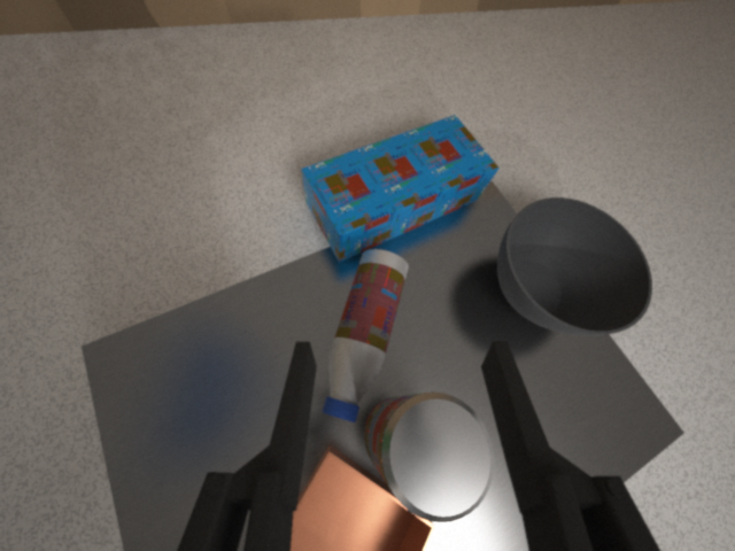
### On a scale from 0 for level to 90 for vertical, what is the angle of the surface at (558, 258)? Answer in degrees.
55

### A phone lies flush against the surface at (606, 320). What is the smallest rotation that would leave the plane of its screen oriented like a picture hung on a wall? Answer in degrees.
18

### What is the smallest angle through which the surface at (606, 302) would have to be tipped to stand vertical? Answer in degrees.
24

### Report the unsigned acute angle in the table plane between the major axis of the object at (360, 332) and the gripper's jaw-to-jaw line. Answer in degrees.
74

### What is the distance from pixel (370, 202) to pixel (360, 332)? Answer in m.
0.128

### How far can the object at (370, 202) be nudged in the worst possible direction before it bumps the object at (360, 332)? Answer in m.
0.013

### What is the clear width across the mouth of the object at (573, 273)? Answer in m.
0.133

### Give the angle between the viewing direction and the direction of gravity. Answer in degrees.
23

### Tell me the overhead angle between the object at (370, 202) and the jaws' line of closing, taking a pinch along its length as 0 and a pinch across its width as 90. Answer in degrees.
29

